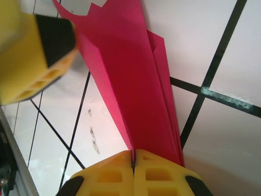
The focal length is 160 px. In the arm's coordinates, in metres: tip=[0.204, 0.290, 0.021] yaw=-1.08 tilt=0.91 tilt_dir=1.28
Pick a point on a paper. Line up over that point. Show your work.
Paper: pixel (134, 81)
Where the gripper would land: (146, 155)
Offset right in the picture: about -0.002 m
Offset up in the picture: about 0.047 m
Picture right, in the arm's axes = (cos(yaw), sin(yaw)) = (cos(-1.08), sin(-1.08)) = (0.471, -0.882)
Picture up, in the arm's axes = (-sin(yaw), cos(yaw)) = (0.882, 0.471)
Move = offset right * picture right + offset up * picture up = -0.002 * (0.471, -0.882) + 0.047 * (0.882, 0.471) = (0.041, 0.024) m
Target = tip + move = (0.204, 0.290) + (0.041, 0.024) = (0.245, 0.314) m
Distance to move = sqrt(0.041^2 + 0.024^2) = 0.048 m
Lined up already (within 0.02 m)? 0.048 >= 0.02, so no
